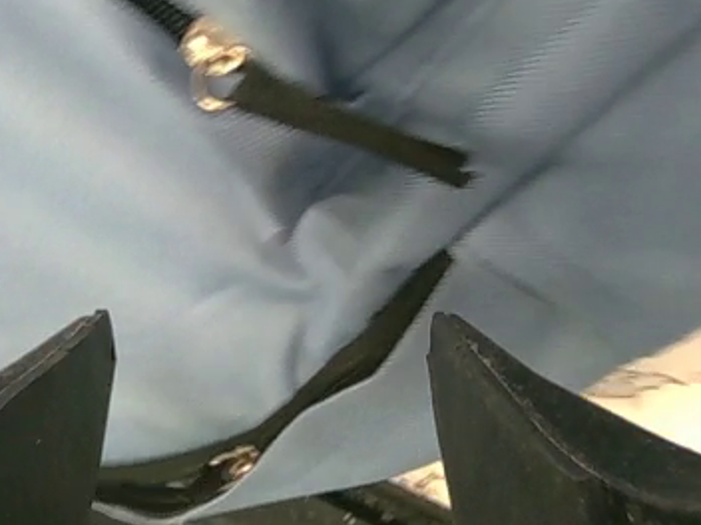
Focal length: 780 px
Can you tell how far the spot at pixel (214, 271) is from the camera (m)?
approximately 0.211 m
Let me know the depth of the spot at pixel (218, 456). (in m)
approximately 0.226 m
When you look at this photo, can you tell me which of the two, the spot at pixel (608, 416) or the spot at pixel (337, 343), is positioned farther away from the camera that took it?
the spot at pixel (337, 343)
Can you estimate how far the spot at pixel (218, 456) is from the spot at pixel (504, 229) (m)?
approximately 0.110 m
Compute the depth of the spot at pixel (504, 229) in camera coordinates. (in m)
approximately 0.173 m
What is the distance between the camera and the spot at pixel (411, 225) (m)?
approximately 0.175 m
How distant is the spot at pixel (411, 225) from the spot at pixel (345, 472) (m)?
approximately 0.081 m
